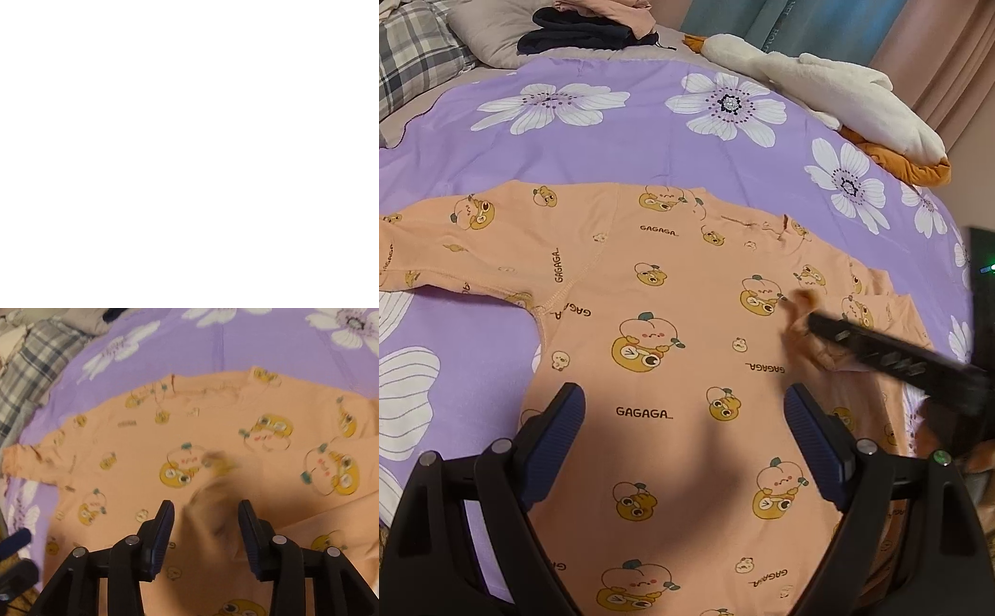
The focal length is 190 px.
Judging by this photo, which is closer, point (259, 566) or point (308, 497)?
point (259, 566)

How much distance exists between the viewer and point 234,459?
15.2 cm

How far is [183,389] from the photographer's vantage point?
216 millimetres

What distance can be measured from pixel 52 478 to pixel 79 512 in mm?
83

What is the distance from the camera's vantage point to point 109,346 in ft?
1.454

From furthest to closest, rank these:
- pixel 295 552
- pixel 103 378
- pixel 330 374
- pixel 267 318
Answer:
pixel 103 378 → pixel 267 318 → pixel 330 374 → pixel 295 552

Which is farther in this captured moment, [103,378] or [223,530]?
[103,378]

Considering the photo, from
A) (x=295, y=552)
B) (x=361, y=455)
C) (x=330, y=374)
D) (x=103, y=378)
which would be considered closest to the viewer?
(x=295, y=552)

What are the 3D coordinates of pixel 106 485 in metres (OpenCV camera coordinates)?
(-0.091, 0.026, 0.189)

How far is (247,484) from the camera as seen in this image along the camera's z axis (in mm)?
138

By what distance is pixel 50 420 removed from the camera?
0.354 meters

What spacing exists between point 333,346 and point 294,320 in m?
0.109

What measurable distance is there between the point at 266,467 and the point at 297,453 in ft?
0.098

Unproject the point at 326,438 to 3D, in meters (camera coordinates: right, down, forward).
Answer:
(0.117, -0.020, 0.128)

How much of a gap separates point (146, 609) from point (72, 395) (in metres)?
0.447

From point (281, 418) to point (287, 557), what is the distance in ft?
0.422

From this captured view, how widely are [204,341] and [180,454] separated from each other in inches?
8.83

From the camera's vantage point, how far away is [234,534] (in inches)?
4.88

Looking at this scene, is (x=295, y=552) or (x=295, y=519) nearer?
(x=295, y=552)

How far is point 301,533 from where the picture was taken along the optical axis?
0.346ft

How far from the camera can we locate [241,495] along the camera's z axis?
0.443 feet

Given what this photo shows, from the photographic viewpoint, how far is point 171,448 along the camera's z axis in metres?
0.181

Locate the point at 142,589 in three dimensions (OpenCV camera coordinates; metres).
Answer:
(-0.042, 0.104, 0.124)
